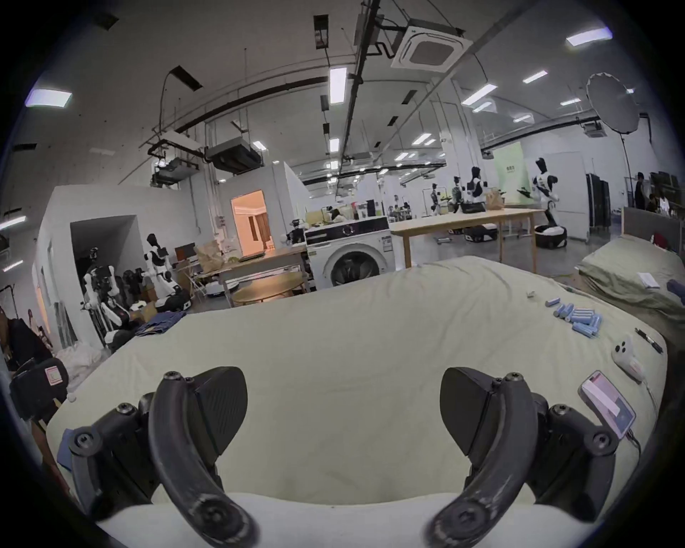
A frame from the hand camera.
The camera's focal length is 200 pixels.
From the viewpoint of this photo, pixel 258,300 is 5.0 ft away.
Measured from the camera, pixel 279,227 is 19.8 ft away.
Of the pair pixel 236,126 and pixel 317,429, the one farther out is pixel 236,126.
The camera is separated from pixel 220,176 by 18.2 ft.
